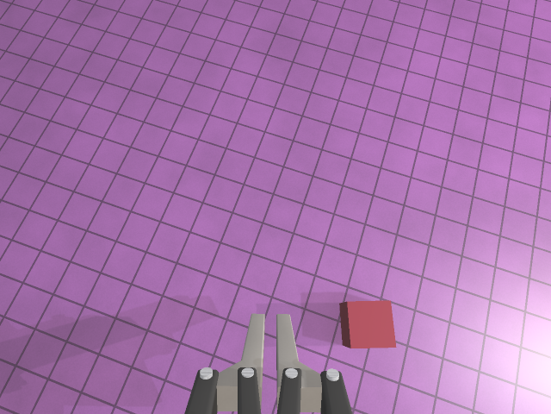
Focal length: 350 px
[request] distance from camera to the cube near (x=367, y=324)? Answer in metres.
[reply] 0.188 m
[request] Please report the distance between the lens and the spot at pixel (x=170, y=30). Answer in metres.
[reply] 0.277 m
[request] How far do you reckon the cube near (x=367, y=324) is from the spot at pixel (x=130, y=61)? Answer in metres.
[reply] 0.250 m
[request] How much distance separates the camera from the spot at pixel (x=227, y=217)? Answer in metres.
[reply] 0.231 m
